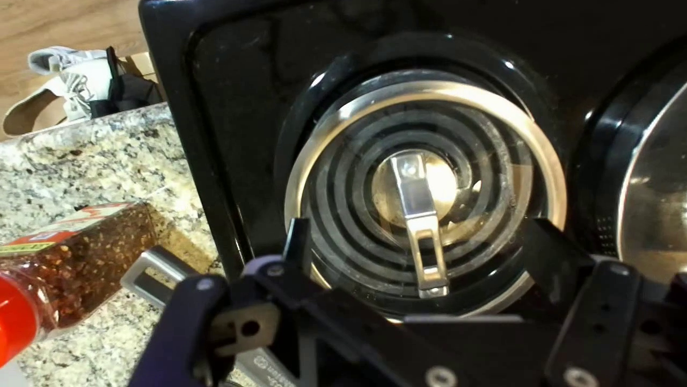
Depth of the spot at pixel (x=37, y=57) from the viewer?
Approximately 109.7 cm

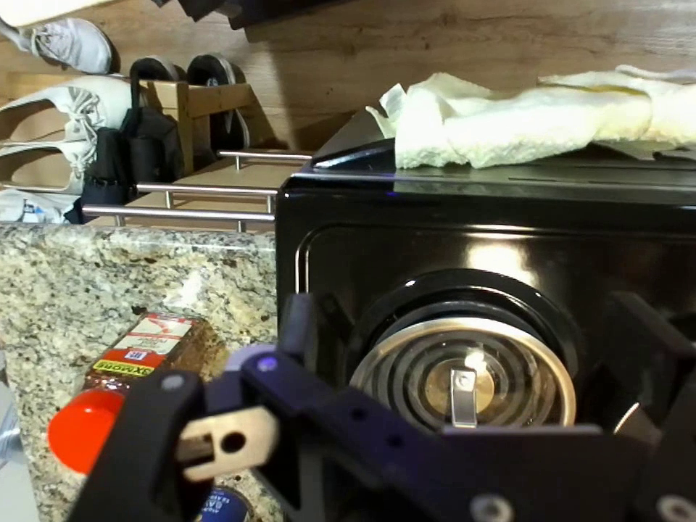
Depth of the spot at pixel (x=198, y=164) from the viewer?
Approximately 96.4 cm

